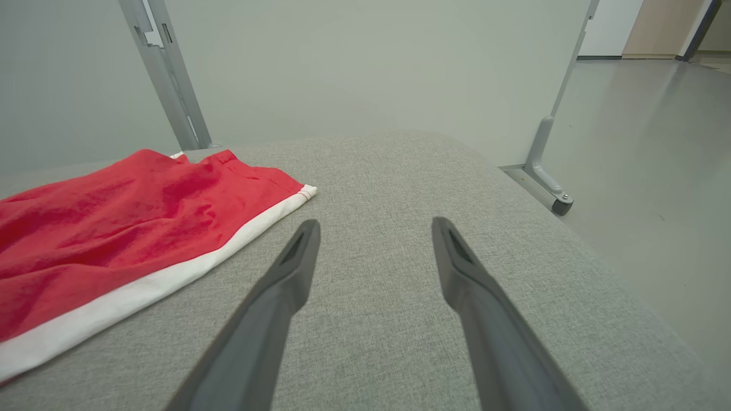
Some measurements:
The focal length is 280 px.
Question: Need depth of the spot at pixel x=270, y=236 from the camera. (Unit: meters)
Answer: 0.246 m.

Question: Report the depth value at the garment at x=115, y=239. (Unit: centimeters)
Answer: 20.7 cm.

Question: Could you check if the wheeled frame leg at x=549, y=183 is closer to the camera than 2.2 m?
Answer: Yep.

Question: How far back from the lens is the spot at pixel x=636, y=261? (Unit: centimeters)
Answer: 75.2 cm.

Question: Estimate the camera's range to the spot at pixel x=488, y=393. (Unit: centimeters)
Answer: 6.3 cm.

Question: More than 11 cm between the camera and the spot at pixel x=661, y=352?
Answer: Yep.

